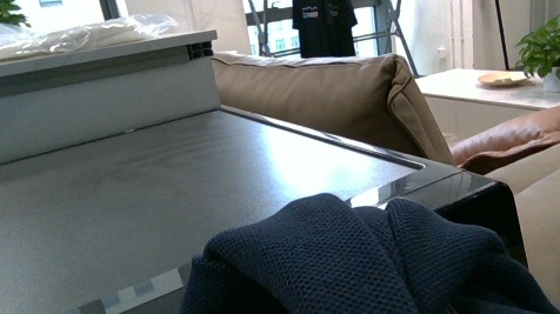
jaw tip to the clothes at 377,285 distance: 0.031 m
